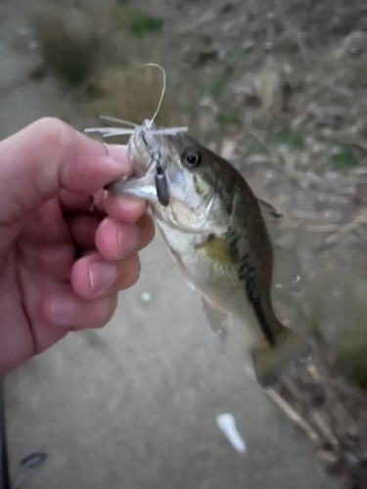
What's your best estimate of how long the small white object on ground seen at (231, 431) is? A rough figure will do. I'd put the small white object on ground seen at (231, 431) at 0.04 meters.
